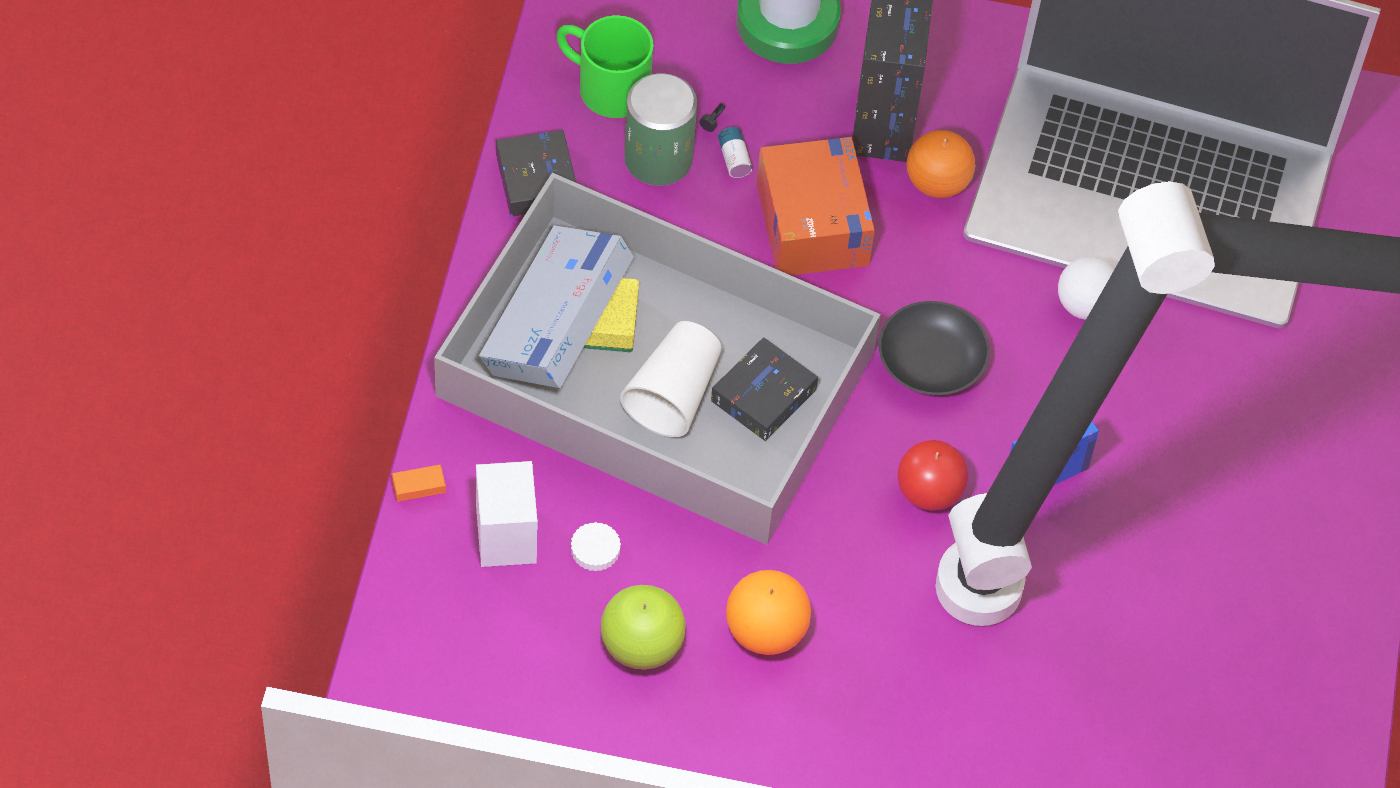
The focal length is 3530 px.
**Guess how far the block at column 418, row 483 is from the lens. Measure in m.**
3.57

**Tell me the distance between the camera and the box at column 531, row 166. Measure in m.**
3.77

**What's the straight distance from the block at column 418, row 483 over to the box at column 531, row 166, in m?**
0.40

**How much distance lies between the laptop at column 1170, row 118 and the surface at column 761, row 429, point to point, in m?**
0.62

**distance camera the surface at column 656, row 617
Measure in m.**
3.44

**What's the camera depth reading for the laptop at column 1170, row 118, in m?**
3.86

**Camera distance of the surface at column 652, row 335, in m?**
3.69

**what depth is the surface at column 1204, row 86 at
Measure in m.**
3.83

